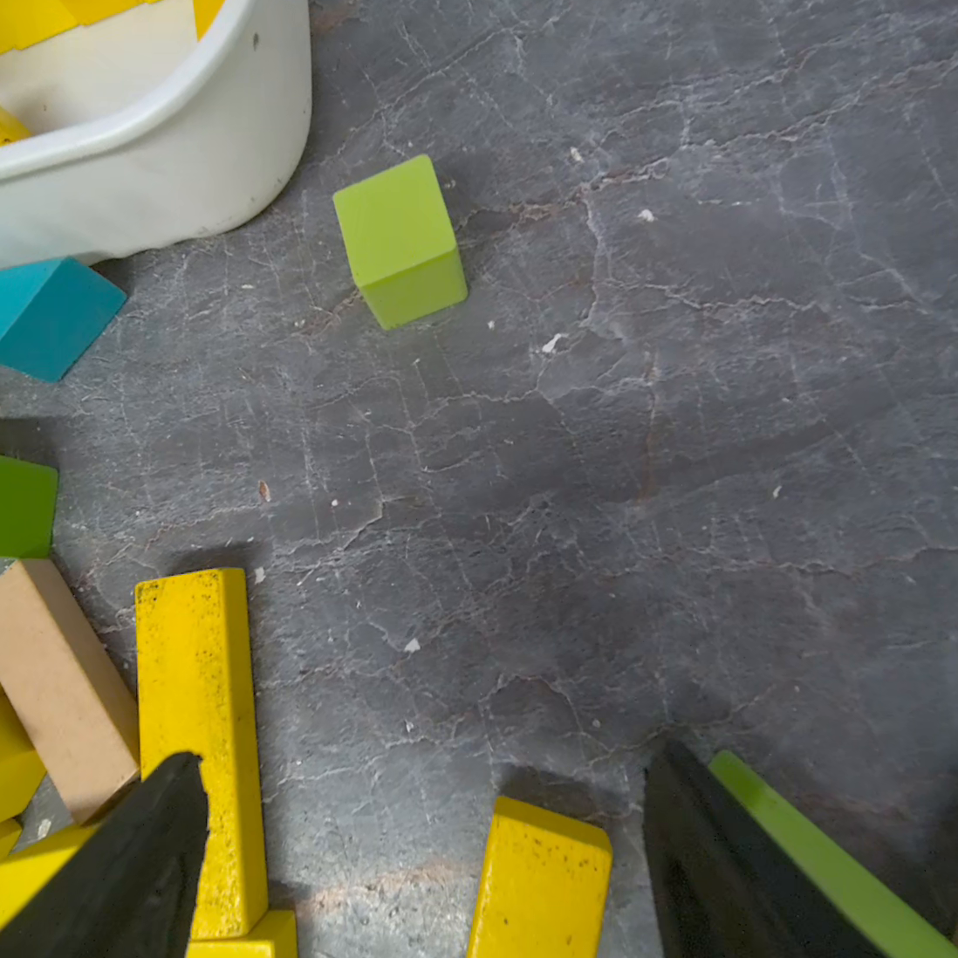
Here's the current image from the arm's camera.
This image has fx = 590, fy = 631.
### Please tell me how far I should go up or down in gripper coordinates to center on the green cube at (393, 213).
7.3 cm up

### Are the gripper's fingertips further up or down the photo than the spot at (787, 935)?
up

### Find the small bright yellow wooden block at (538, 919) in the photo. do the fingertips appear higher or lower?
higher

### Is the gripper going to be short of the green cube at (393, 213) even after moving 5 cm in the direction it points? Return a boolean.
true

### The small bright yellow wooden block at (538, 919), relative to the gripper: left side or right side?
right

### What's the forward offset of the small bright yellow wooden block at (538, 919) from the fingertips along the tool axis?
2.0 cm

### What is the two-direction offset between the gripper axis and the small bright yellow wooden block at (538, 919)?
2.9 cm to the right; 7.0 cm down

